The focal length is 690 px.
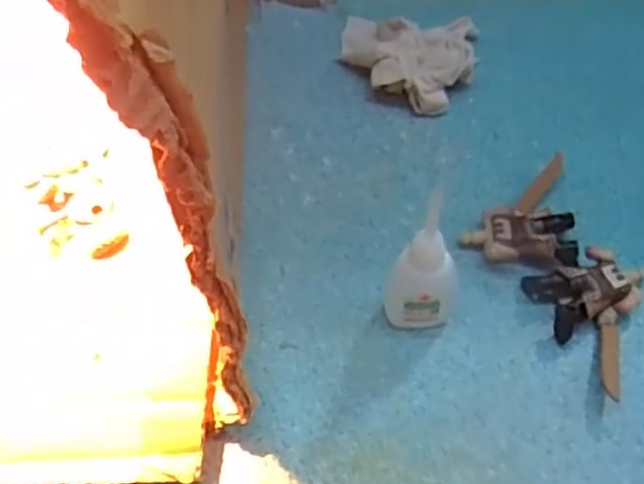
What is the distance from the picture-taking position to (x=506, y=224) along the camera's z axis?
360 millimetres

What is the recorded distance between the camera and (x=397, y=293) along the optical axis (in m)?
0.330

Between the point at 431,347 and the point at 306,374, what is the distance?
6.4 centimetres

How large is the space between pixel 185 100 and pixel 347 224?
237mm

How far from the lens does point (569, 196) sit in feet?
1.273

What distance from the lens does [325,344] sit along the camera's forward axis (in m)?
0.344

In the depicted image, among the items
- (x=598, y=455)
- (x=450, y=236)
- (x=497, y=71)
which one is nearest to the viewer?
(x=598, y=455)

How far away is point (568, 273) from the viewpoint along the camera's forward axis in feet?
1.125

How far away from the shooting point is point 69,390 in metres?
0.324

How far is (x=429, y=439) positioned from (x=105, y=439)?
5.78 inches

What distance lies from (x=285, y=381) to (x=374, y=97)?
0.198 m

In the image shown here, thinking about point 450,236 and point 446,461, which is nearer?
point 446,461

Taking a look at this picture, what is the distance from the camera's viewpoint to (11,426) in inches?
12.45

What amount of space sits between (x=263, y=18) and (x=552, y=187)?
0.233 m

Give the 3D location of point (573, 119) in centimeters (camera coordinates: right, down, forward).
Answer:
(15.5, -7.5, 42.3)

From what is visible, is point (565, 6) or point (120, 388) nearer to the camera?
point (120, 388)

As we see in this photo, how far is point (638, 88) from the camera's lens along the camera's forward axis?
440 millimetres

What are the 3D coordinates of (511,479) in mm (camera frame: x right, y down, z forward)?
(84, 105, 304)

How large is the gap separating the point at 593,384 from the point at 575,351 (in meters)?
0.018

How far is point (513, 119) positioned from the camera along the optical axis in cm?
42.5

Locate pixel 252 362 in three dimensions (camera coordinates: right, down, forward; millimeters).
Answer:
(-34, 59, 338)

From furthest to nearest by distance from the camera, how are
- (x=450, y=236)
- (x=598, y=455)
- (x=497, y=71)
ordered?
(x=497, y=71) > (x=450, y=236) > (x=598, y=455)

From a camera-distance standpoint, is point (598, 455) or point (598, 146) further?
point (598, 146)
